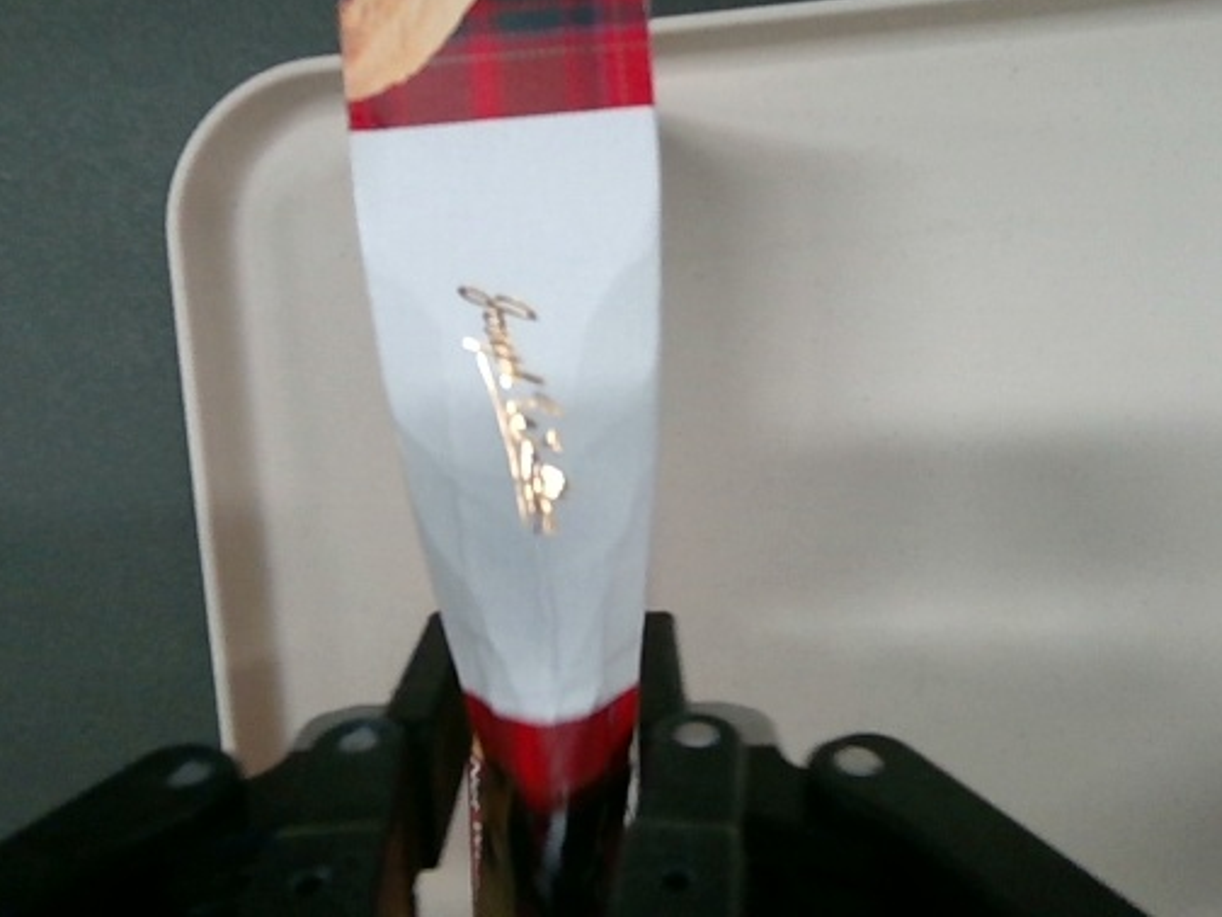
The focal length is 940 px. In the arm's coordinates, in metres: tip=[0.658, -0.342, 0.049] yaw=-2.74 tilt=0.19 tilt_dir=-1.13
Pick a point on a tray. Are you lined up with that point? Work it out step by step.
Tray: at (1021, 251)
Spot straight below the gripper: (540, 648)
Error right in the image ≈ 0.103 m
Error up in the image ≈ 0.073 m
Image right, in the arm's axes = (cos(yaw), sin(yaw)) = (cos(-2.74), sin(-2.74)) = (-0.920, -0.391)
Image up, in the arm's axes = (-sin(yaw), cos(yaw)) = (0.391, -0.920)
Move = error right · image right + error up · image up = 0.103 · (-0.920, -0.391) + 0.073 · (0.391, -0.920) = (-0.066, -0.107) m
New position = tip + move = (0.658, -0.342) + (-0.066, -0.107) = (0.592, -0.449) m
Distance to move = √((-0.066)² + (-0.107)²) = 0.126 m
Lined up (within 0.02 m)? 0.126 ≥ 0.02, so no
